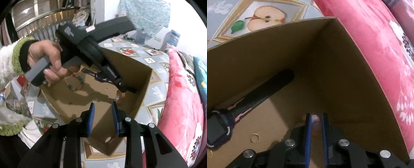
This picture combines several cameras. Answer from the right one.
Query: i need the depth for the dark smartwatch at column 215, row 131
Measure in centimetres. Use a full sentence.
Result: In camera coordinates, the dark smartwatch at column 215, row 131 has a depth of 12.1cm.
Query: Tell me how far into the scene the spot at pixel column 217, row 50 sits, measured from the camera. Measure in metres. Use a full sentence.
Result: The estimated depth of the spot at pixel column 217, row 50 from the camera is 0.064m.
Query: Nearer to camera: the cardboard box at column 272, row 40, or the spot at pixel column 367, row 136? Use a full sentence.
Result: Of the cardboard box at column 272, row 40 and the spot at pixel column 367, row 136, the camera is closer to the cardboard box at column 272, row 40.
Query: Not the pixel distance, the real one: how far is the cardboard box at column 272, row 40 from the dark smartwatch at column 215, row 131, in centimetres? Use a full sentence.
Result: The dark smartwatch at column 215, row 131 lies at a distance from the cardboard box at column 272, row 40 of about 12.5cm.
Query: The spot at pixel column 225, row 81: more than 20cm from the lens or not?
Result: no
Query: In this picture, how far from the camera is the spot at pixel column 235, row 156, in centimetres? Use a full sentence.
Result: Along the camera's viewing axis, the spot at pixel column 235, row 156 is 13.3cm out.
